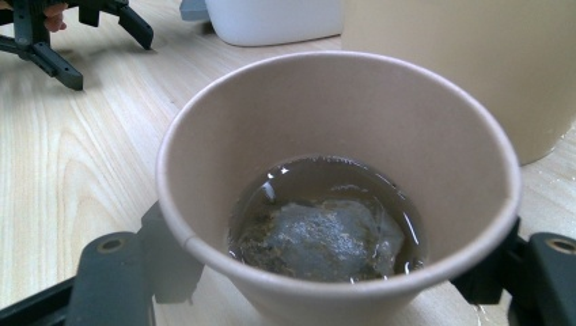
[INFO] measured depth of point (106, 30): 14.8 in
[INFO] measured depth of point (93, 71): 11.5 in
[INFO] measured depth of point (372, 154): 4.4 in
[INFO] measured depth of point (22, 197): 6.8 in
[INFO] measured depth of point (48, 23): 10.6 in
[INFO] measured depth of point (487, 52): 4.5 in
